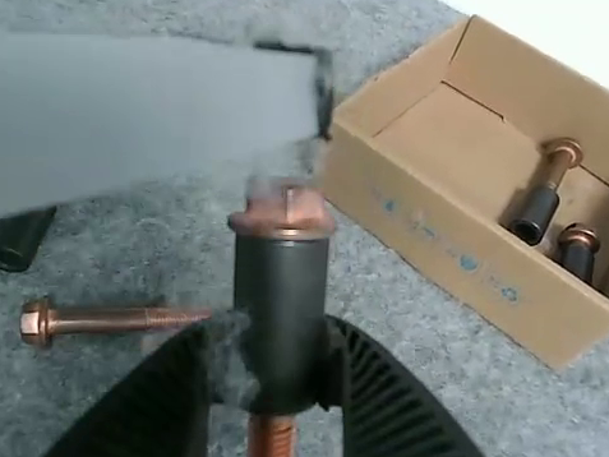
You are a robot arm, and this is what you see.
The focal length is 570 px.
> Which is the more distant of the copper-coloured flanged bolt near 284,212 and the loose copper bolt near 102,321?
loose copper bolt
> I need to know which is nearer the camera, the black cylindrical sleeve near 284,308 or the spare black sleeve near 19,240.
black cylindrical sleeve
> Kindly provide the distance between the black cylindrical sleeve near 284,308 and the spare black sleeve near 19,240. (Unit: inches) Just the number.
7.3
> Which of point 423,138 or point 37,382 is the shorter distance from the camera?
point 37,382
